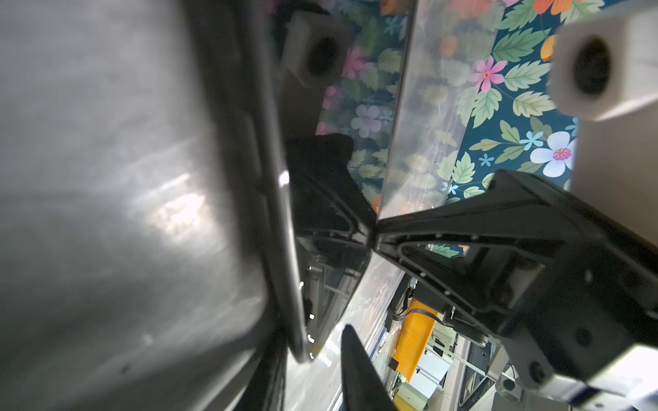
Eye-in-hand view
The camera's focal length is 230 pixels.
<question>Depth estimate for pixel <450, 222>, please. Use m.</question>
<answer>Roughly 0.11 metres.</answer>
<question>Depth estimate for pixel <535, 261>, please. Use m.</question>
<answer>Roughly 0.10 metres.</answer>
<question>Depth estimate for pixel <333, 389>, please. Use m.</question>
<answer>Roughly 0.22 metres.</answer>
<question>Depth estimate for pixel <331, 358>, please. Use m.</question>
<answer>Roughly 0.17 metres.</answer>
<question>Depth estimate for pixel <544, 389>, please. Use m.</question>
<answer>Roughly 0.09 metres.</answer>
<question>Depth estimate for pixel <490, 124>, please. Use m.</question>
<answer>Roughly 0.51 metres.</answer>
